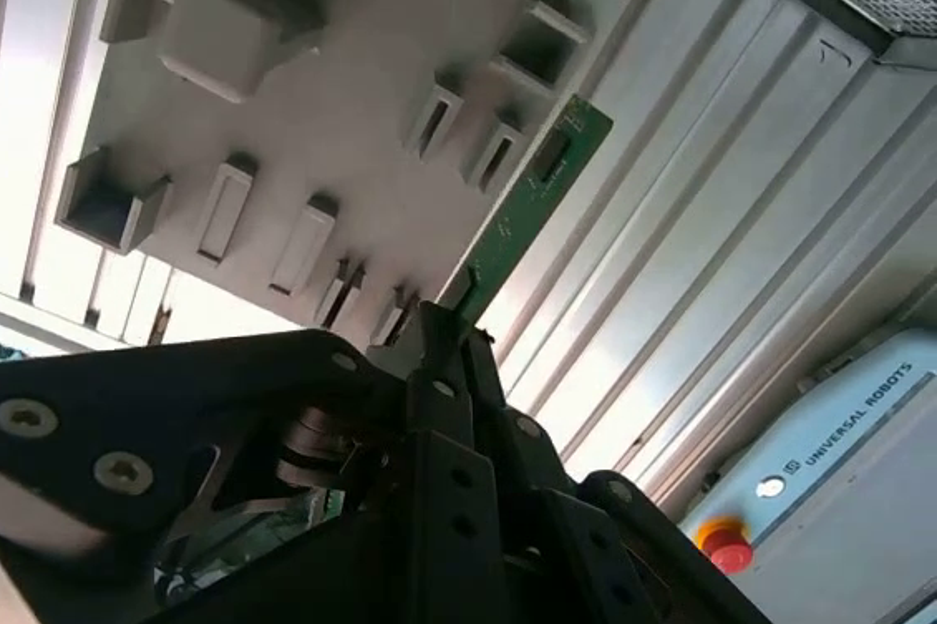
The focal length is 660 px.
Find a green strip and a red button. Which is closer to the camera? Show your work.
Green strip: at (581, 128), depth ~ 14.8 cm
Red button: at (725, 546), depth ~ 41.7 cm
Compare the depths: 14.8 < 41.7
Answer: green strip
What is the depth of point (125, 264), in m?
0.387
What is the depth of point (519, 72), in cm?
28.6
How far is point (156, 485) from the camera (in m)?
0.075
